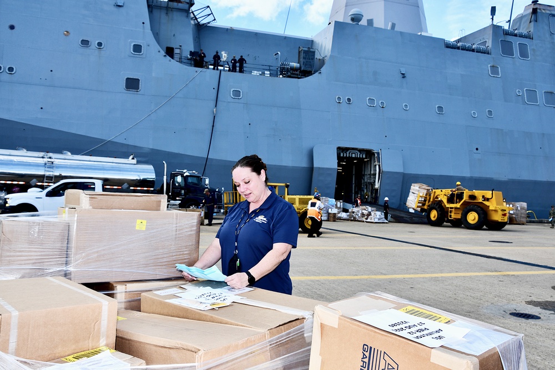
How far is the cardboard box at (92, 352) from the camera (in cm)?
158.3
